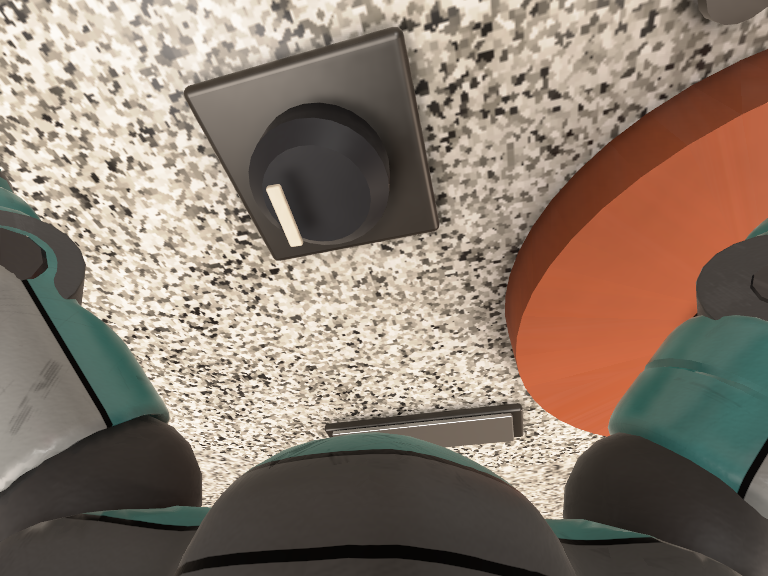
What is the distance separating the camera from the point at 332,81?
0.172 m

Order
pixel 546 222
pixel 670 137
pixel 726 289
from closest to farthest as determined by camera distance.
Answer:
1. pixel 726 289
2. pixel 670 137
3. pixel 546 222

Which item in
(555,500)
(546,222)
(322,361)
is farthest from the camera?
(555,500)

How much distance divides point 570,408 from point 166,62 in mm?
314

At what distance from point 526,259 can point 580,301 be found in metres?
0.036

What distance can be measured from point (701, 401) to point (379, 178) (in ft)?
0.480

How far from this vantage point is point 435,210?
215mm

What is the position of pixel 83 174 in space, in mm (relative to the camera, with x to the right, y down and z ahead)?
(-158, -60, 213)

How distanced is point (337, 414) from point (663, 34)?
339 millimetres

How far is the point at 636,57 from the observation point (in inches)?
6.68

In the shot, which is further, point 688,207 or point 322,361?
point 322,361

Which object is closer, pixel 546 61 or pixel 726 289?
pixel 726 289

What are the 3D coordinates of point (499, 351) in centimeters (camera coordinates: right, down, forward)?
(8.7, 4.8, 30.4)

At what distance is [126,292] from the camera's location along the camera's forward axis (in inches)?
10.67

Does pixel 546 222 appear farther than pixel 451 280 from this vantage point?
No

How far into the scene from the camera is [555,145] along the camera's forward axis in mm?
196

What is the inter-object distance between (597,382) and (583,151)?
0.153 m

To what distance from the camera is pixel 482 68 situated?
0.571 feet

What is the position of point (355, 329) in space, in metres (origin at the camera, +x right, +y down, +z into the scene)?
(-0.020, 0.030, 0.291)

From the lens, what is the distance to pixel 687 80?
17.5 cm

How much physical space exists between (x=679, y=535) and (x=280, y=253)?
216 millimetres

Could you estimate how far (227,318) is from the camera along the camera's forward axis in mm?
286

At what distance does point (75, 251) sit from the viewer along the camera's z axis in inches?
2.67
